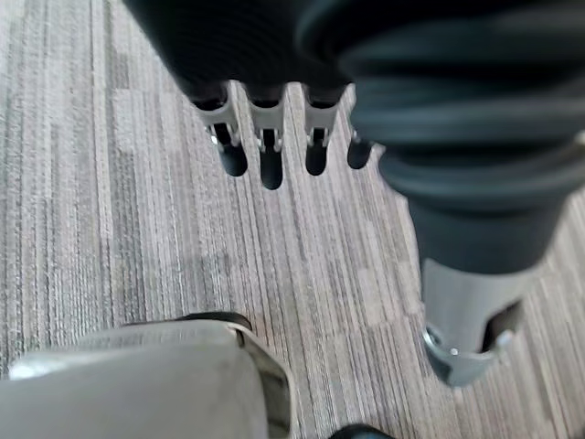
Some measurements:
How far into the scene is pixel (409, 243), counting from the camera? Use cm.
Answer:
Roughly 59.5 centimetres.
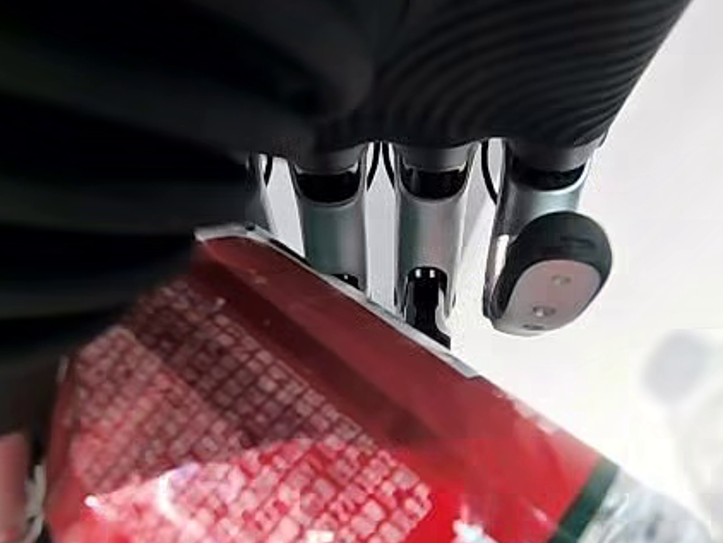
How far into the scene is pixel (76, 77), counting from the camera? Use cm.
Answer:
Roughly 4.3 centimetres.
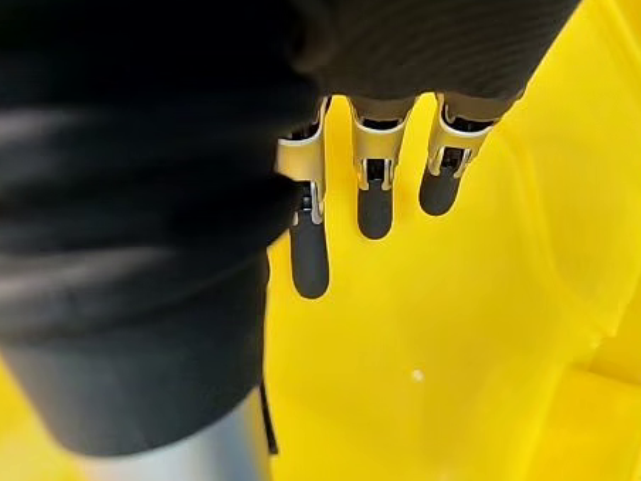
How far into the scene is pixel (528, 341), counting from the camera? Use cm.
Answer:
Roughly 22.0 centimetres.
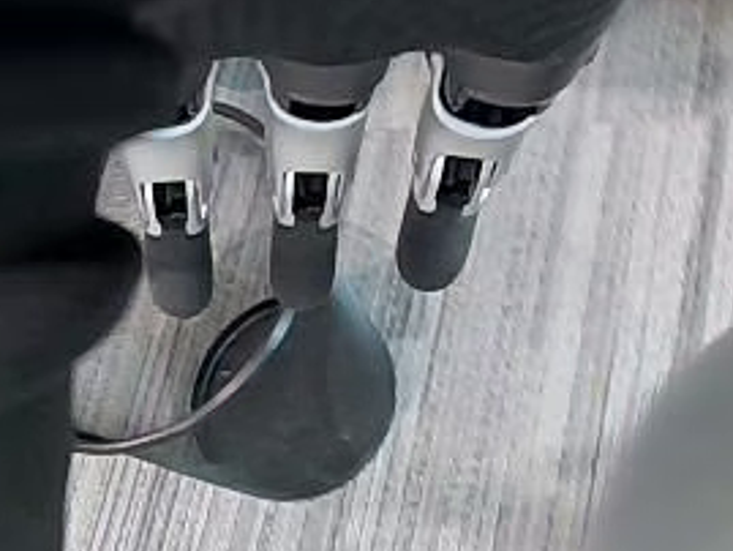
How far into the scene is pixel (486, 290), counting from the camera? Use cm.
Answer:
Roughly 64.5 centimetres.
